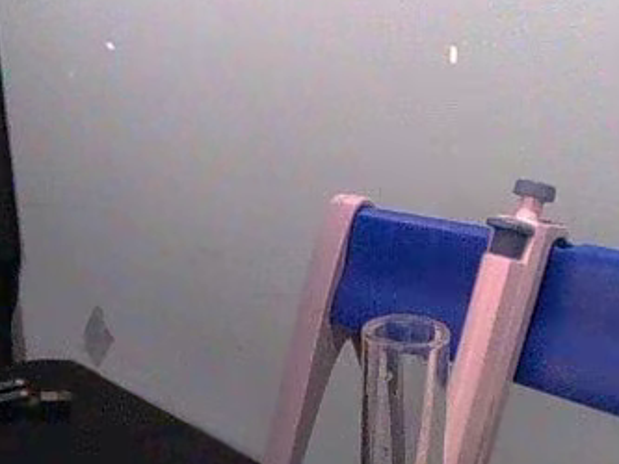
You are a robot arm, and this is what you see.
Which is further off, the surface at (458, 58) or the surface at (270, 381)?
The surface at (270, 381).
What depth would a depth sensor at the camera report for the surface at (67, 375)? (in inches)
About 34.5 in.
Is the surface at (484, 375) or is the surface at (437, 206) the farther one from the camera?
The surface at (437, 206).
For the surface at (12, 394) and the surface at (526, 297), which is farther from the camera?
The surface at (12, 394).
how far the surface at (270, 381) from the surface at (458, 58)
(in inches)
About 13.1 in.
